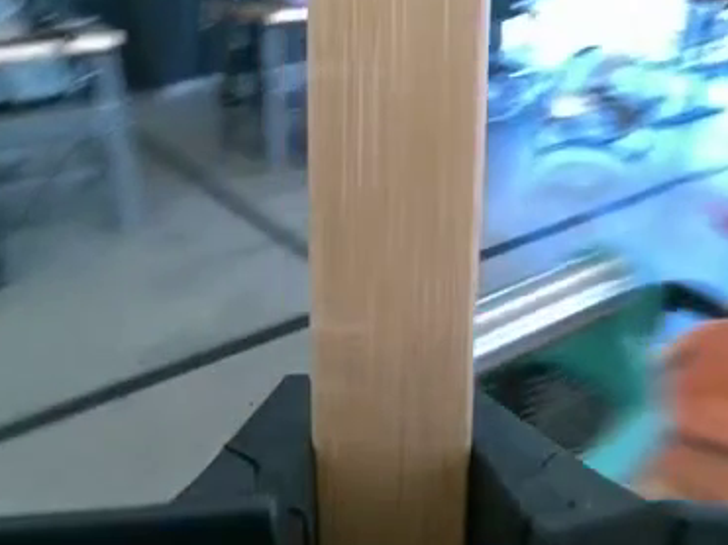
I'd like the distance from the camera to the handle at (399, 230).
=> It's 7.7 centimeters away.
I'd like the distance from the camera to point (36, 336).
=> It's 215.6 centimeters away.
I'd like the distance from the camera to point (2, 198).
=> It's 311.1 centimeters away.
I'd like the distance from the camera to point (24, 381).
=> It's 193.7 centimeters away.
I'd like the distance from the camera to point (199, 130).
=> It's 426.2 centimeters away.
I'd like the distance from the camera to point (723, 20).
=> It's 404.1 centimeters away.
